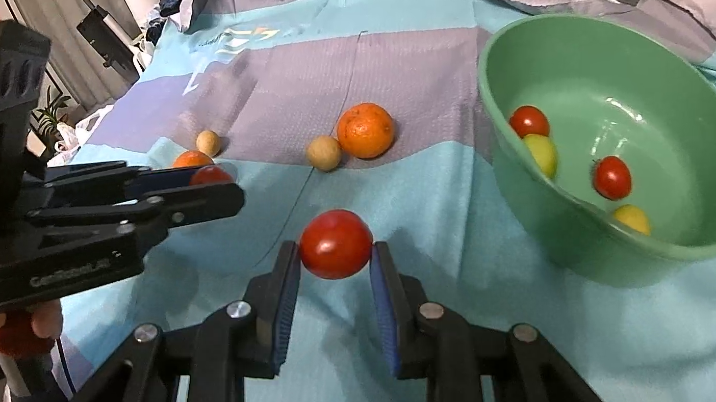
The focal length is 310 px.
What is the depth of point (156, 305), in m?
0.18
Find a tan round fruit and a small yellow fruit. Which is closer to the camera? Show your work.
Tan round fruit: at (207, 141), depth: about 28.4 cm
Small yellow fruit: at (323, 153), depth: about 22.5 cm
Depths: 22.5 < 28.4
Closer to the camera: small yellow fruit
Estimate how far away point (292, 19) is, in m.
0.48
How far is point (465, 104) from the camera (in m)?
0.21
